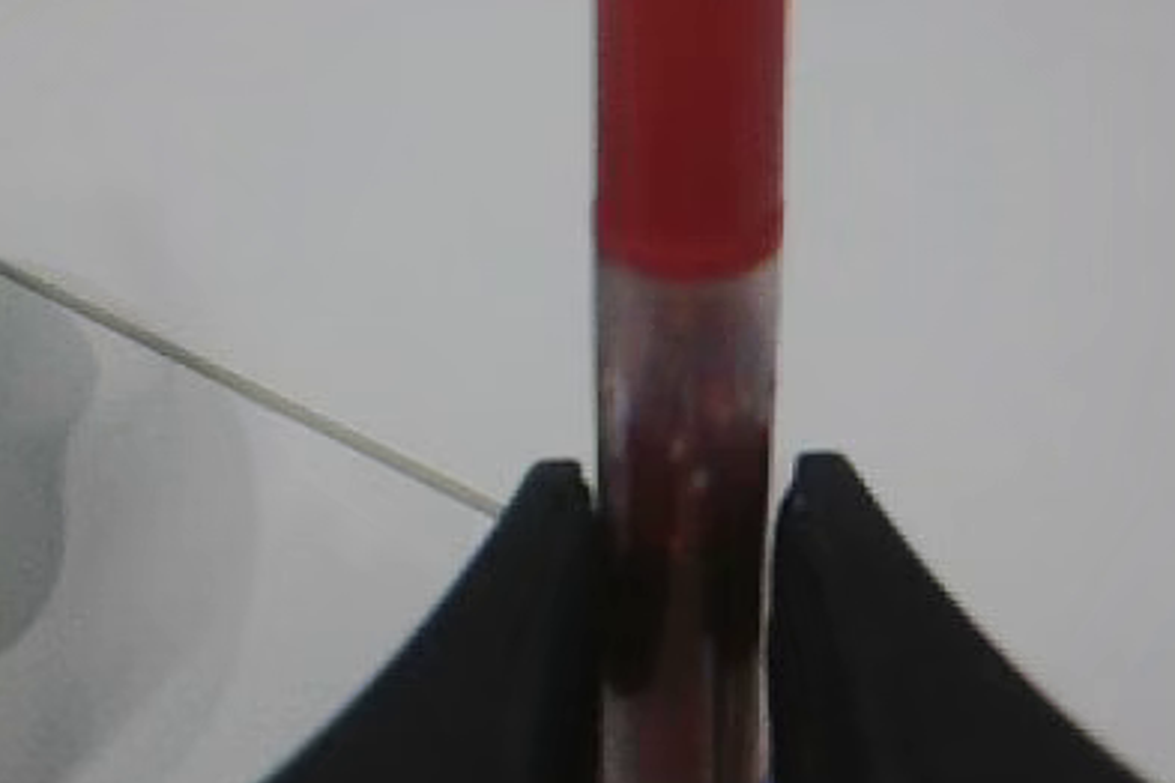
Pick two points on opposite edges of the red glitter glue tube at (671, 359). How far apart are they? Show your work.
Real span ≈ 1.3 cm
Edge pixels: (595, 359), (771, 360)
Apparent span = √((771 - 595)² + (360 - 359)²) = 176 px
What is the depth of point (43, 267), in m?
0.411
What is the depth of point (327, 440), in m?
0.370
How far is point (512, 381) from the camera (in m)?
0.392
